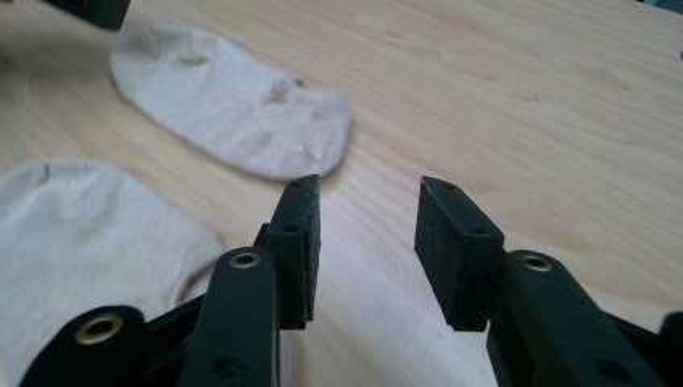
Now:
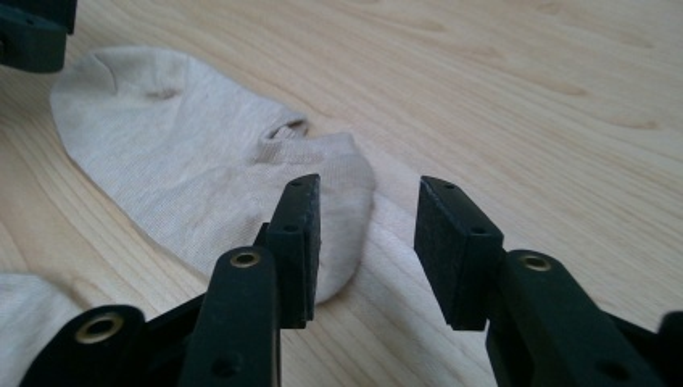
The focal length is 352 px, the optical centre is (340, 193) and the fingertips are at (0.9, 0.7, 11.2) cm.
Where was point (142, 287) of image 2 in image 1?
[186, 175]
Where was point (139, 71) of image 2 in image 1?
[177, 44]
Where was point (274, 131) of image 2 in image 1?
[283, 82]
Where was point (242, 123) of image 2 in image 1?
[257, 79]
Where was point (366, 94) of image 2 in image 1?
[346, 71]
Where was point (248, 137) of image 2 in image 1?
[263, 88]
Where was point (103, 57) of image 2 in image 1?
[153, 30]
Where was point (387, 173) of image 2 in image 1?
[362, 117]
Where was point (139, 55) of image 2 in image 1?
[179, 32]
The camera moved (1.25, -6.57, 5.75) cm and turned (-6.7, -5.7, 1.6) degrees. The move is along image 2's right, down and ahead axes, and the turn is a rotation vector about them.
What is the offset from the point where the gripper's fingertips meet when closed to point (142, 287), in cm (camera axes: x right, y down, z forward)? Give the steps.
Match in image 1: (186, 175)
Lens distortion: small
Corrected for the turn = (186, 175) rotated by (6.7, 5.7, -1.6) degrees = (224, 138)
Disparity in y = 138 - 287 = -149 px
Pixels from centre = 138 - 193 = -55 px
Depth = (focal length × move down - pixels from centre × move ahead) / disparity = (352 × (-6.57) - (-55) × 5.75) / (-149) = (-2312.64 - (-316.25)) / (-149) = -1996.39 / (-149) = 13.4 cm
Right of the camera = (x - centre x) × depth / focal length = (142 - 340) × 13.4 / 352 = -7.5 cm
Down from the camera = (y - centre y) × depth / focal length = (287 - 193) × 13.4 / 352 = 3.6 cm
From the fingertips = (right, down, depth) - fingertips = (-7.5, 3.6, 13.4) - (0.9, 0.7, 11.2) = (-8.4, 2.9, 2.2) cm
If I closed now, would that point be between the fingertips? no
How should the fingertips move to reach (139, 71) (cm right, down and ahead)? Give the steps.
Match in image 1: (177, 44)
Lens distortion: small
Corrected for the turn = (177, 44) rotated by (6.7, 5.7, -1.6) degrees = (205, 5)
Disparity in x = 205 - 139 = 66 px
Pixels from centre = 205 - 340 = -135 px
Depth = (focal length × move right - pixels from centre × move ahead) / disparity = (352 × 1.25 - (-135) × 5.75) / 66 = (440 - (-776.25)) / 66 = 1216.25 / 66 = 18.4 cm
Right of the camera ≈ -10.6 cm
Down from the camera ≈ -6.5 cm
From the fingertips = (right, down, depth) - fingertips = (-10.6, -6.5, 18.4) - (0.9, 0.7, 11.2) = (-11.5, -7.2, 7.2) cm
If I closed now, would that point be between the fingertips? no
